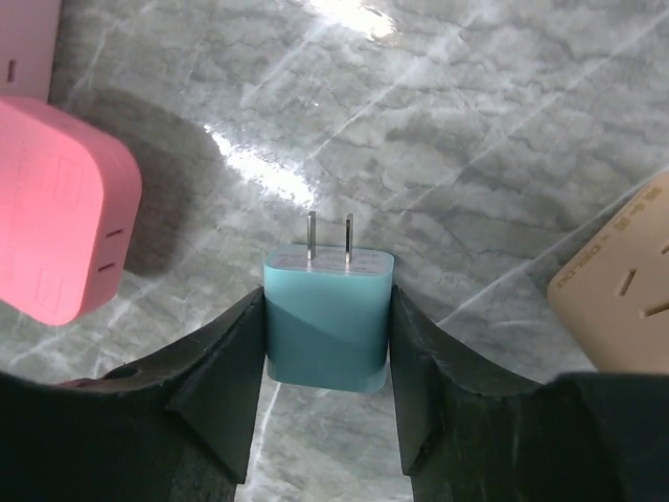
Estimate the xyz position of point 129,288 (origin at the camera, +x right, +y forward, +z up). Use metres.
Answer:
(-0.090, 0.174, -0.017)

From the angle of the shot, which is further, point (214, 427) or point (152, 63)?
point (152, 63)

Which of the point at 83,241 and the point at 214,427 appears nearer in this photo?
the point at 214,427

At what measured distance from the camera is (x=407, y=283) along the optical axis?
5.99 inches

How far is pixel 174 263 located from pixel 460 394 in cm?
13.9

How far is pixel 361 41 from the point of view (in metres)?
0.13

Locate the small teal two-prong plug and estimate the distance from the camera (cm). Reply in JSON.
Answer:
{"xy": [328, 326], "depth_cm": 12.9}

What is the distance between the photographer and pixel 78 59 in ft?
0.48

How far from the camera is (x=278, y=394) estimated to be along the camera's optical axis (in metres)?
0.18

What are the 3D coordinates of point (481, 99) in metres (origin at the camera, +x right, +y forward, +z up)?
(0.044, 0.130, 0.047)

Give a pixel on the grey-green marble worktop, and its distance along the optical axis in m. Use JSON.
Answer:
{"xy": [470, 136], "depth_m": 0.133}

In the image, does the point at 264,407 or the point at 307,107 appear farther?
the point at 264,407

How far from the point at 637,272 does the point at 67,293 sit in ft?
0.54

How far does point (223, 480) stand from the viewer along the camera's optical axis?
9.3cm

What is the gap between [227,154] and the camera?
0.488 feet

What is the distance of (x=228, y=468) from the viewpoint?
0.10 m

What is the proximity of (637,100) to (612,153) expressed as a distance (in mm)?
16

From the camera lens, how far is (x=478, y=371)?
0.08 m

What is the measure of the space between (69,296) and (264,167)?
7.6cm
